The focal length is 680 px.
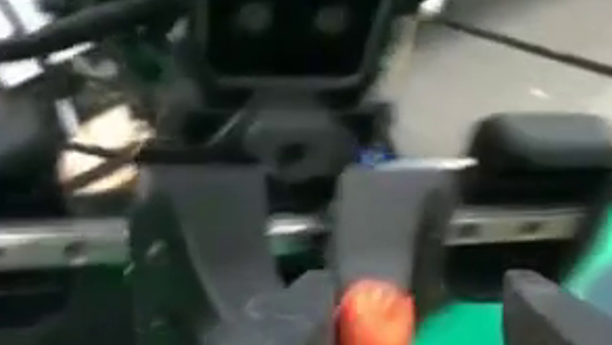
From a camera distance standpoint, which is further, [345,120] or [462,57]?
[462,57]

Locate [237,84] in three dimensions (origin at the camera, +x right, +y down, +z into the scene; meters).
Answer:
(-0.017, -0.023, 0.180)

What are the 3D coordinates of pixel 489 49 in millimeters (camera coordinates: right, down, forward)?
(1069, -712, 3867)

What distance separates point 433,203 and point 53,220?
0.310 ft

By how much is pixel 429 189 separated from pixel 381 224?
1.5 cm

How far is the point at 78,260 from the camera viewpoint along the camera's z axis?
0.573 ft

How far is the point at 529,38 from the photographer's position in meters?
3.755

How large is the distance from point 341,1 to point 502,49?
383.0 cm

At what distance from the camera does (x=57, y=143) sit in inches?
6.55

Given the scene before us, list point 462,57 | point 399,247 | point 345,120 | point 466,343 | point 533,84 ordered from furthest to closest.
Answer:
point 462,57 → point 533,84 → point 466,343 → point 345,120 → point 399,247

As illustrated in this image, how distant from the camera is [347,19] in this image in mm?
168

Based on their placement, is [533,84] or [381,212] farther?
[533,84]

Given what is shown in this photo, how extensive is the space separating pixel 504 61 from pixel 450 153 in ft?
3.143

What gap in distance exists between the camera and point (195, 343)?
6.42 inches

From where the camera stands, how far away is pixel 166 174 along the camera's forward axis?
0.527ft

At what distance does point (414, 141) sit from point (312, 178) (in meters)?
3.099

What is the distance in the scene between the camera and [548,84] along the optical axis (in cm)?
308.9

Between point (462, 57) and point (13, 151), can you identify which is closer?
point (13, 151)

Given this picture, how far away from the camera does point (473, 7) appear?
15.591 ft

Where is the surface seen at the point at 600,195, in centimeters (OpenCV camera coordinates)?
(8.3, 0.6, 18.4)

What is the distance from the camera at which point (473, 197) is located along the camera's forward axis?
19.0 cm

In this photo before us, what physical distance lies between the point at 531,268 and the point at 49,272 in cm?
13.9

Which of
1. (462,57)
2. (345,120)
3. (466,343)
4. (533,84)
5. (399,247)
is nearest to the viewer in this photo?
(399,247)
